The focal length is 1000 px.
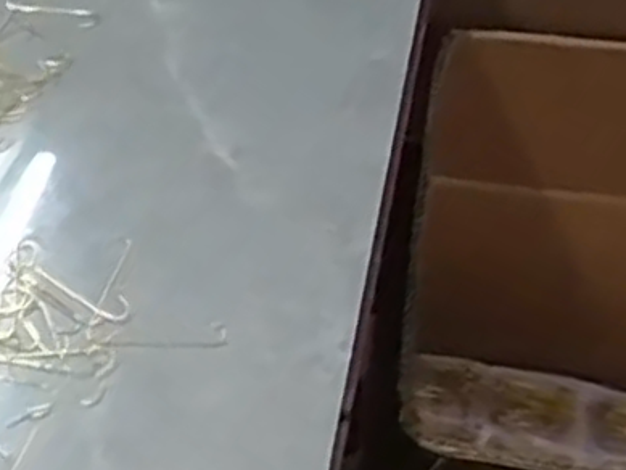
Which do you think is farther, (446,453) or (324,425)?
(446,453)

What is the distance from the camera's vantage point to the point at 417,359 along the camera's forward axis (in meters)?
1.045

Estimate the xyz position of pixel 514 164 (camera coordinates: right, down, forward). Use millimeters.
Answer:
(158, -57, 833)

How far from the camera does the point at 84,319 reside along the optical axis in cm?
47.2

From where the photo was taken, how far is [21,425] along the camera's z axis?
0.432 meters

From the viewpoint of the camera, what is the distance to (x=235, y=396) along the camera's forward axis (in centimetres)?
45.0

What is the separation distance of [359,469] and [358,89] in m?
0.210

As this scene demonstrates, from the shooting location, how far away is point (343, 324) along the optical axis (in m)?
0.487

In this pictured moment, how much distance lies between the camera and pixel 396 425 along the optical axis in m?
0.533

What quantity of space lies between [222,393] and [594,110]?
17.07 inches

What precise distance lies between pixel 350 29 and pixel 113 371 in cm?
26.6

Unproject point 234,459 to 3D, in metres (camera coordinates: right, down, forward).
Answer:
(-0.034, 0.096, 0.436)

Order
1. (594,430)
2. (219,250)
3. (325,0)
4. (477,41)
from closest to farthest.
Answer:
1. (219,250)
2. (325,0)
3. (477,41)
4. (594,430)

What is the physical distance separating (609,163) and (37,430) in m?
0.541

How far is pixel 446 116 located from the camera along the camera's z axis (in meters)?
0.796

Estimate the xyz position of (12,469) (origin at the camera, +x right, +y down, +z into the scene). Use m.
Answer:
(-0.127, 0.099, 0.418)

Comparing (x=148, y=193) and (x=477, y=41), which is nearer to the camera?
(x=148, y=193)

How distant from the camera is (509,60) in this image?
733 millimetres

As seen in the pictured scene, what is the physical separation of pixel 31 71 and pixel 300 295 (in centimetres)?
21.7

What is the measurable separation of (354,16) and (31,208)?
0.234 m

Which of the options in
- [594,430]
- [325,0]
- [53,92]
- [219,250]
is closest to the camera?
[219,250]

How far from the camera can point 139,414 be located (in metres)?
0.439

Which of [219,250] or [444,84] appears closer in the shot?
[219,250]
